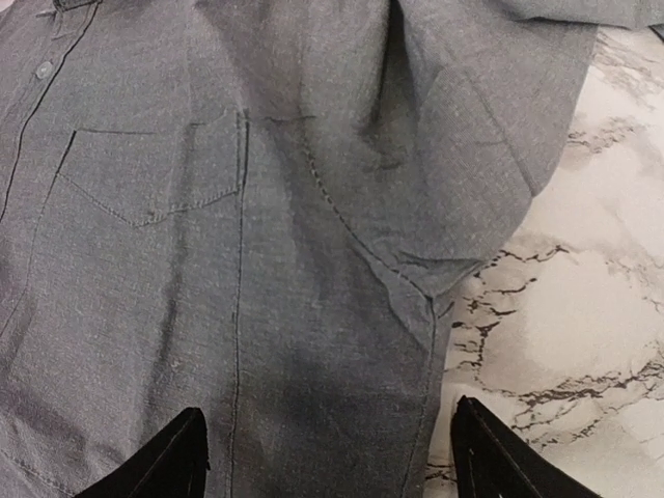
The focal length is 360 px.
The gripper needs to line up with the garment at (254, 191); what side-to-side move does that take, in cm? Number only. Count right as positive.

-2.0

Vertically, in the gripper's view, how far is the garment at (254, 191) from the jaws' center line, in cm? Number only. Use signs: + is down.

-5.8

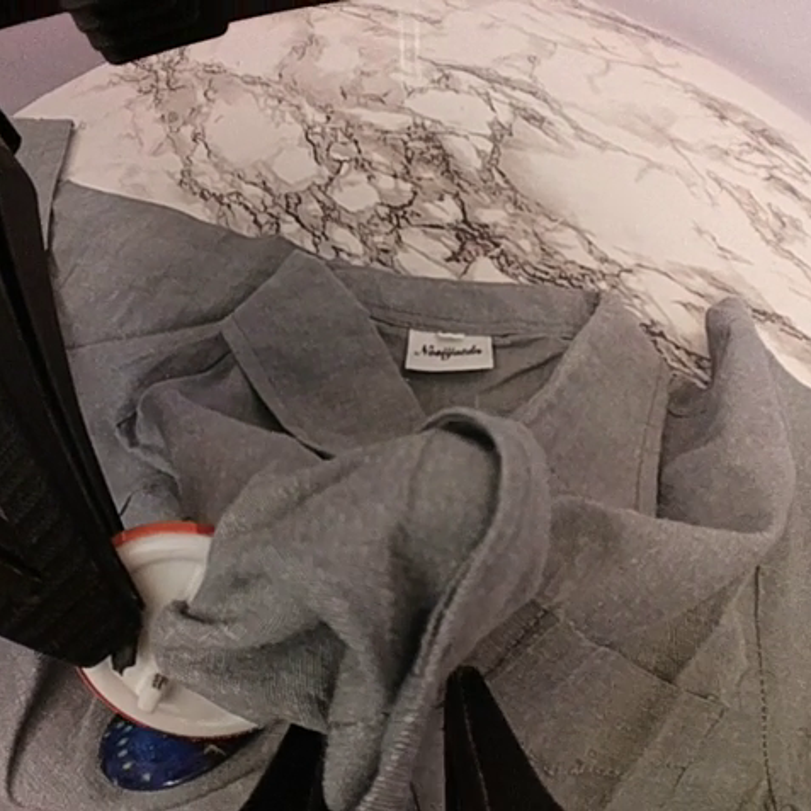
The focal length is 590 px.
The gripper needs to line up with the white label; what side-to-side move does that take, in cm? Number only. Positive means right.

+2.0

Vertically, in the gripper's view, how far is the white label from the jaws' center line, in cm? Number only. Use signs: + is down.

-0.8

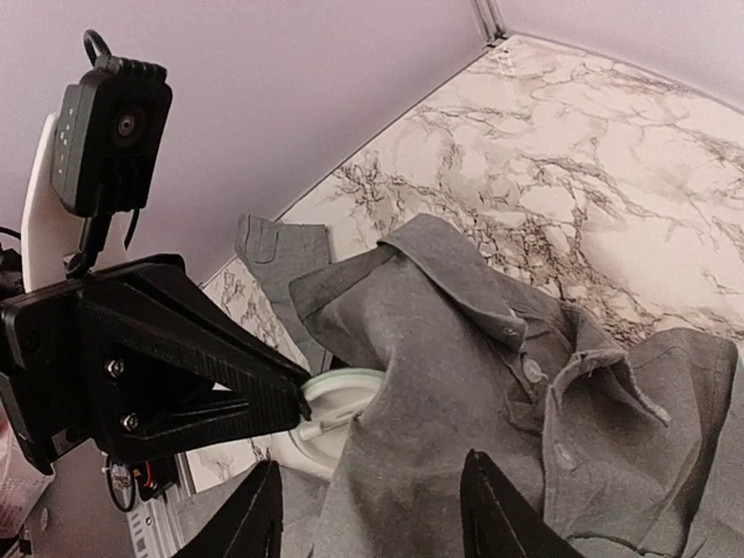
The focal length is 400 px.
The gripper needs to line up with the garment at (602, 433); what side-to-side move does that take, in cm? Number only. Use signs: + is right.

+13.6

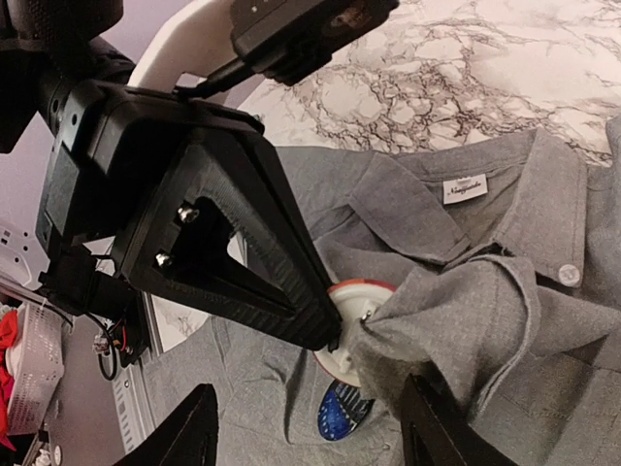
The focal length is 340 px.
The gripper needs to line up with the collar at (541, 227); what side-to-side move does that take, in cm? Number only. Use signs: + is right.

+13.1

